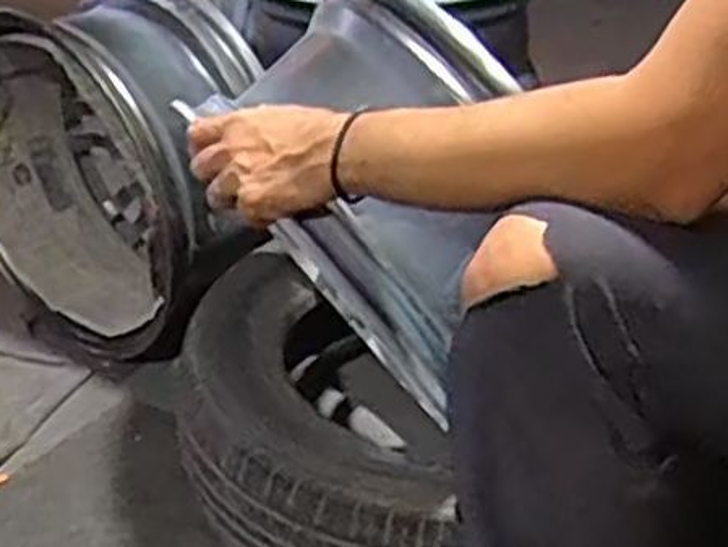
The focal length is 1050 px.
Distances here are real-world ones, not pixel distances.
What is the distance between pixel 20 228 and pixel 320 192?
2.382 ft

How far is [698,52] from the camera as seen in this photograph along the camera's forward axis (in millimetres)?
550

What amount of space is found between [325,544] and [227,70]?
53.7 centimetres

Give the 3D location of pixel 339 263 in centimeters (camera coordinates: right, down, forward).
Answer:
(-1.8, -0.7, 77.1)

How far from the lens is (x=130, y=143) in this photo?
1077 mm

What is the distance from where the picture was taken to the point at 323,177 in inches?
28.53

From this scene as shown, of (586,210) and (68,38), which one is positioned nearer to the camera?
(586,210)

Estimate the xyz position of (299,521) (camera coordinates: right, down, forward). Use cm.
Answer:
(-5.4, 20.7, 87.6)

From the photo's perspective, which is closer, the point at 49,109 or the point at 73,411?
the point at 73,411

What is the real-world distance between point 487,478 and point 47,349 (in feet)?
2.63

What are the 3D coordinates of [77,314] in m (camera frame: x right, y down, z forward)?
(-0.358, 0.051, 1.296)

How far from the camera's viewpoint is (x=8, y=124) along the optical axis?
1.34m

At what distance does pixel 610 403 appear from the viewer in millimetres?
591

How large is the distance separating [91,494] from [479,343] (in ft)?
2.04

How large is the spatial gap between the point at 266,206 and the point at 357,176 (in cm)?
9.0

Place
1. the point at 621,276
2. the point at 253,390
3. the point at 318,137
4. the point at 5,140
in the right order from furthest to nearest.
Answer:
1. the point at 5,140
2. the point at 253,390
3. the point at 318,137
4. the point at 621,276

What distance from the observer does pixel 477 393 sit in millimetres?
619

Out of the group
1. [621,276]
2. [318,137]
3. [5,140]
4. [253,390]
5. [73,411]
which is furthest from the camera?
[5,140]

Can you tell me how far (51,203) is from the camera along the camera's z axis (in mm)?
1362

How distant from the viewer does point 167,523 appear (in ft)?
3.41

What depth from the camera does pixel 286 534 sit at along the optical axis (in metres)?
0.90

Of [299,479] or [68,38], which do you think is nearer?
[299,479]

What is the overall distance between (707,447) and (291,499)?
36.2 cm
